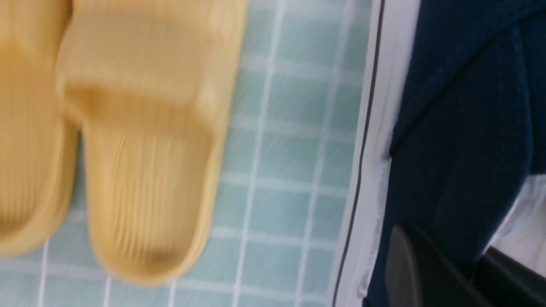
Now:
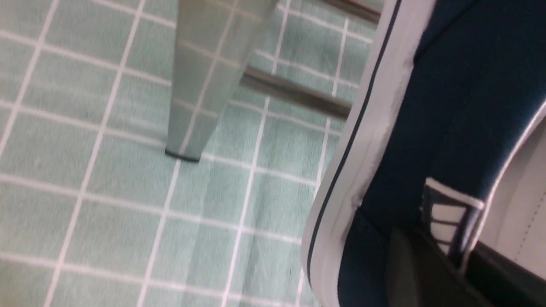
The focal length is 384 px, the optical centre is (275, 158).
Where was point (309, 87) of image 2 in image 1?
out of view
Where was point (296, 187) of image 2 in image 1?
out of view
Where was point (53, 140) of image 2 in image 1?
out of view
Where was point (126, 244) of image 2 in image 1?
out of view
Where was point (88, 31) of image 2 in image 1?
out of view
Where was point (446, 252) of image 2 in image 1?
on the gripper
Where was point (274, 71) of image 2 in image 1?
out of view
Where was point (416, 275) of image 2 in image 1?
on the gripper
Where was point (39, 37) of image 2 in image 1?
out of view
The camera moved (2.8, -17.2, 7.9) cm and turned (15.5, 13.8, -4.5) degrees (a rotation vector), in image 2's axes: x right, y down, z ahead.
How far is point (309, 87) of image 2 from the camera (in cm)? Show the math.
Same point in image 1: out of view, so can't triangulate
Depth by eye: about 27.8 cm
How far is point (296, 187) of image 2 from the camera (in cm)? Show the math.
Same point in image 1: out of view, so can't triangulate
Depth by eye: about 26.1 cm
